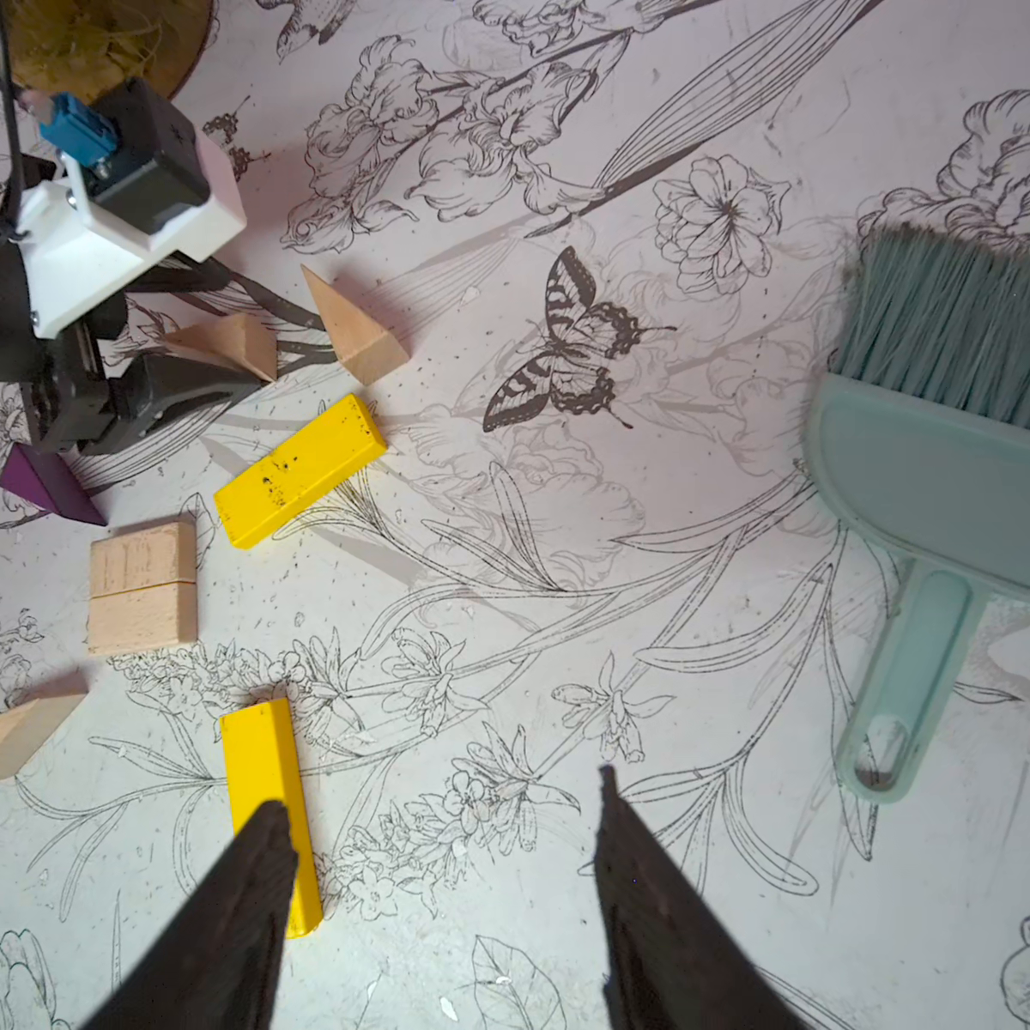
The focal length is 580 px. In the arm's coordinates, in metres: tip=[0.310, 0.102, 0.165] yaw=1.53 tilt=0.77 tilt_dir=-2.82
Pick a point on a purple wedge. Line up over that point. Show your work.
Purple wedge: pixel (48, 487)
Where the gripper would land: (569, 731)
Offset right in the picture: about -0.277 m
Offset up in the picture: about 0.112 m
Picture right, in the arm's axes = (cos(yaw), sin(yaw)) = (cos(1.53), sin(1.53)) = (0.041, 0.999)
Picture up, in the arm's axes = (-sin(yaw), cos(yaw)) = (-0.999, 0.041)
Move = offset right * picture right + offset up * picture up = -0.277 * (0.041, 0.999) + 0.112 * (-0.999, 0.041) = (-0.123, -0.272) m
New position = tip + move = (0.310, 0.102) + (-0.123, -0.272) = (0.187, -0.170) m
Length of the move = sqrt((-0.123)^2 + (-0.272)^2) = 0.299 m
Lined up already (within 0.02 m)? 0.299 >= 0.02, so no
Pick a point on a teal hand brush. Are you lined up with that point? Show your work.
Teal hand brush: pixel (1020, 427)
Where the gripper would land: (569, 731)
Offset right in the picture: about 0.162 m
Offset up in the picture: about 0.102 m
Picture right, in the arm's axes = (cos(yaw), sin(yaw)) = (cos(1.53), sin(1.53)) = (0.041, 0.999)
Picture up, in the arm's axes = (-sin(yaw), cos(yaw)) = (-0.999, 0.041)
Move = offset right * picture right + offset up * picture up = 0.162 * (0.041, 0.999) + 0.102 * (-0.999, 0.041) = (-0.095, 0.166) m
New position = tip + move = (0.310, 0.102) + (-0.095, 0.166) = (0.215, 0.268) m
Length of the move = sqrt((-0.095)^2 + 0.166^2) = 0.191 m
Lined up (within 0.02 m)? 0.191 >= 0.02, so no
